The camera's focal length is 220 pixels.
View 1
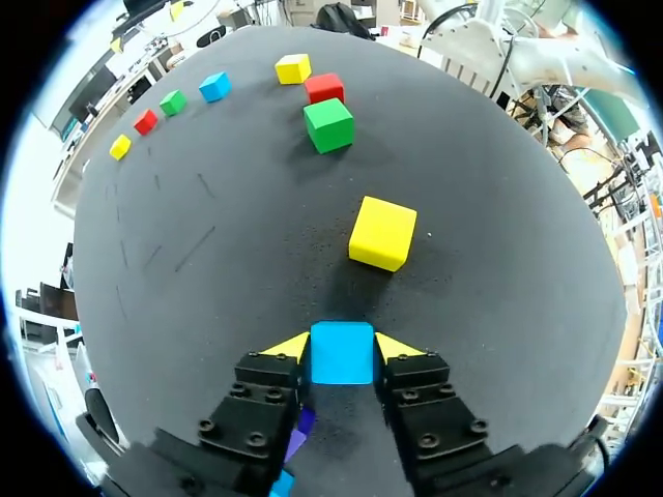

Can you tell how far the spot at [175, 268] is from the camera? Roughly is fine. 143 mm
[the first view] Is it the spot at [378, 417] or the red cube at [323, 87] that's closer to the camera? the spot at [378, 417]
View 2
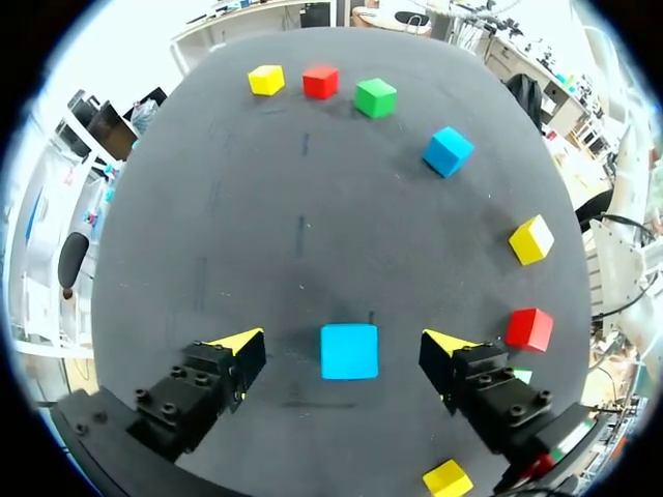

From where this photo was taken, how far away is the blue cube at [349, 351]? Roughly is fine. 108 mm
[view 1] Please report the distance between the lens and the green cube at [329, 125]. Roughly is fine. 134 mm
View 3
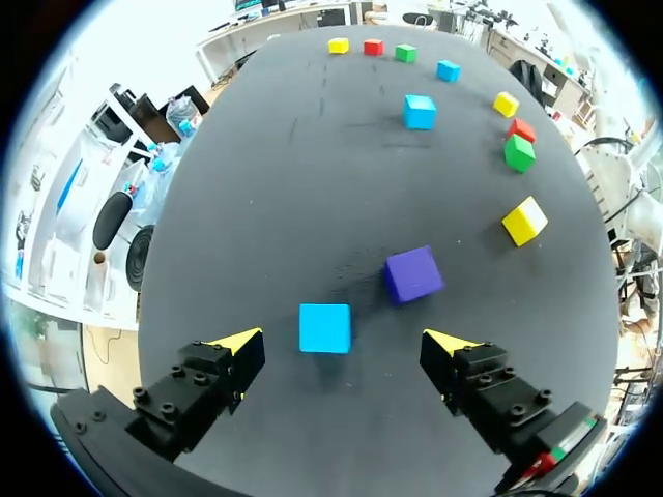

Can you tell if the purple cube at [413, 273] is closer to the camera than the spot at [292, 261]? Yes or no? yes
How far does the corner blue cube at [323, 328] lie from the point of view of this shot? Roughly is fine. 126 mm
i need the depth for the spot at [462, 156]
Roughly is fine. 195 mm
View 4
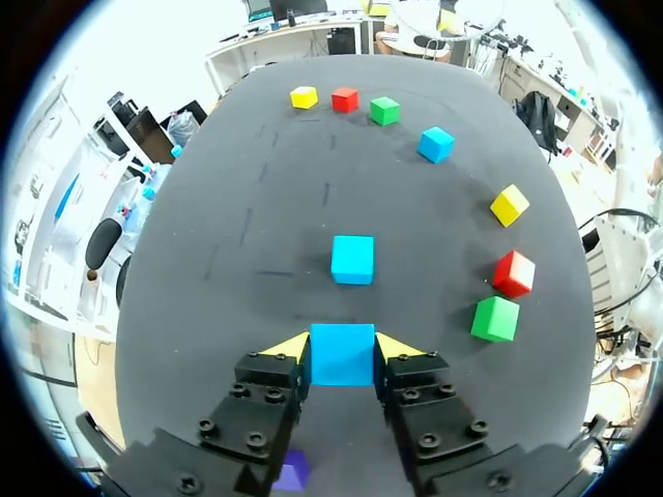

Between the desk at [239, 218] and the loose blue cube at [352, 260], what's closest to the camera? the loose blue cube
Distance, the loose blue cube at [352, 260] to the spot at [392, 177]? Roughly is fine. 120 mm
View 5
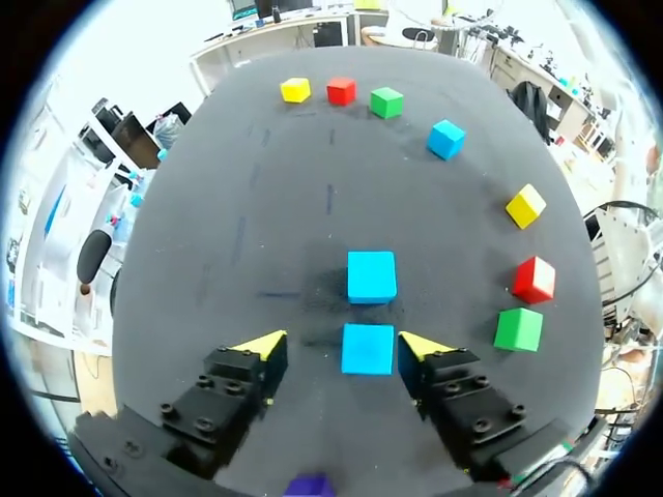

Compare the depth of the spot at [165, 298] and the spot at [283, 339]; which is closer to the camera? the spot at [283, 339]
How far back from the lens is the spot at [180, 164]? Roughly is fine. 242 mm
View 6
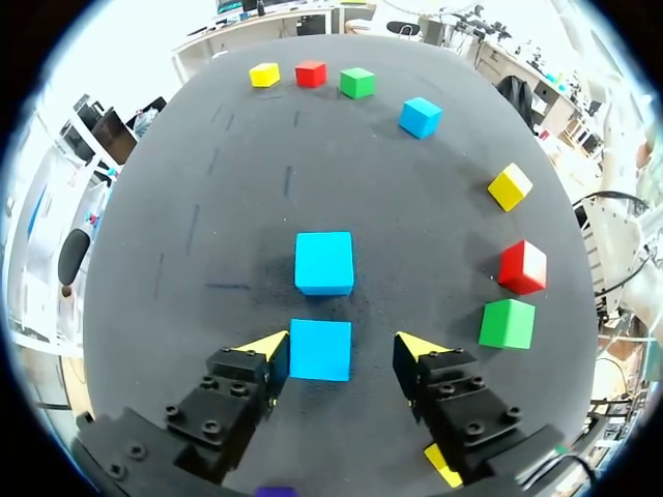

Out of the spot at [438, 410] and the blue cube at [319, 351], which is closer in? the spot at [438, 410]
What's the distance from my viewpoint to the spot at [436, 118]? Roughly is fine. 172 mm
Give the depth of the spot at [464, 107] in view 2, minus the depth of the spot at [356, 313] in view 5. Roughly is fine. 55 mm
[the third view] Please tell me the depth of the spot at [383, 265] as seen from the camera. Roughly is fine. 166 mm
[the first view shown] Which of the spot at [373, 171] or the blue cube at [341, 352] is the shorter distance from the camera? the blue cube at [341, 352]
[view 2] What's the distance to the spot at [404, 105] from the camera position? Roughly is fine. 204 mm
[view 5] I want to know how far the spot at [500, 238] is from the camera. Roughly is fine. 170 mm
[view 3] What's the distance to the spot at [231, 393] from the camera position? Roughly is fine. 64 mm
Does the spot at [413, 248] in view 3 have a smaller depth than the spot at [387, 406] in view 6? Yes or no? no
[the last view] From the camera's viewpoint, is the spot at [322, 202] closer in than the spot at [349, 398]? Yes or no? no
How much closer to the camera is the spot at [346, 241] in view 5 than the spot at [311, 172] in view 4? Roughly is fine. 59 mm
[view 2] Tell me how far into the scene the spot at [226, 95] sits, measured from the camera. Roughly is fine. 214 mm
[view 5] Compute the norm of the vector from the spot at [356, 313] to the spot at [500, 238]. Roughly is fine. 155 mm
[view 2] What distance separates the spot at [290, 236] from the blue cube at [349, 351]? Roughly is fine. 91 mm
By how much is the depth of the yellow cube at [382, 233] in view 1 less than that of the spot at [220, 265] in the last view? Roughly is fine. 33 mm
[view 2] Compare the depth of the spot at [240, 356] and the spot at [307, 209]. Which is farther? the spot at [307, 209]
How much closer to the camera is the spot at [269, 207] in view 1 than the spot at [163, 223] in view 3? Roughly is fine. 54 mm
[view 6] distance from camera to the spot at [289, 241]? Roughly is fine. 150 mm
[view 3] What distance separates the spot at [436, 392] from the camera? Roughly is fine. 129 mm
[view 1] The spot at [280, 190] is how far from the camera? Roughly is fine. 154 mm
